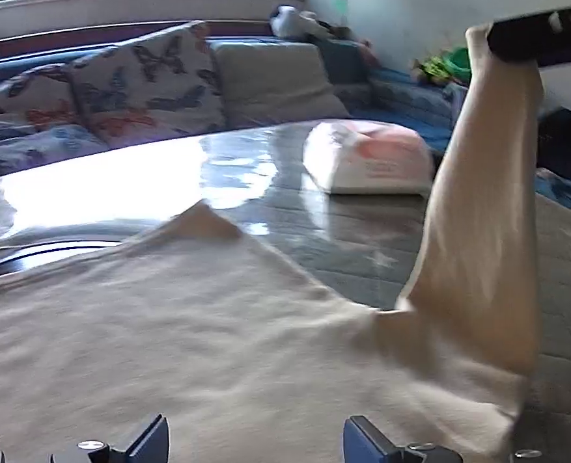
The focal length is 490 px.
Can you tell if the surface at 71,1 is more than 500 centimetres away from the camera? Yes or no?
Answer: no
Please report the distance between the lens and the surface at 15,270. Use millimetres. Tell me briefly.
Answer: The distance from the camera to the surface at 15,270 is 336 millimetres.
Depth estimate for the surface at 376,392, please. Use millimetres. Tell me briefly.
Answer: The range from the camera to the surface at 376,392 is 238 millimetres.
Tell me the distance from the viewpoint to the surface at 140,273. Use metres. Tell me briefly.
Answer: Measured from the camera, the surface at 140,273 is 0.338 metres away.
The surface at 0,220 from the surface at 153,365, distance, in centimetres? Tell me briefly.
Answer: The distance from the surface at 0,220 to the surface at 153,365 is 27.2 centimetres.
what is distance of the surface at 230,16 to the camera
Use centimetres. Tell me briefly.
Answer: Along the camera's viewing axis, the surface at 230,16 is 284.4 centimetres out.
